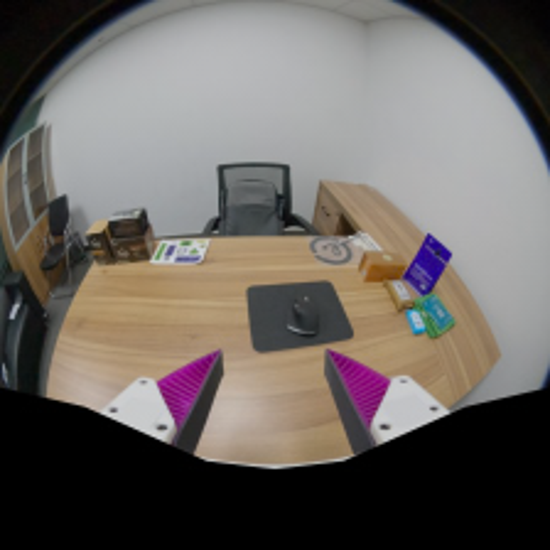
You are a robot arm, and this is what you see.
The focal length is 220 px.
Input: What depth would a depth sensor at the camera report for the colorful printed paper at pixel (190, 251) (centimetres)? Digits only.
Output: 70.8
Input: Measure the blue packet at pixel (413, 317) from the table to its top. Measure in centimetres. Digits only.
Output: 2.4
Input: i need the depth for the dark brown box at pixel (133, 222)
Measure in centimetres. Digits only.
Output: 55.4
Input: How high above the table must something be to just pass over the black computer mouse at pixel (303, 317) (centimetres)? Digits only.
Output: 4.1
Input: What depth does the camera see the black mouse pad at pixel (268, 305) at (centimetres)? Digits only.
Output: 56.2
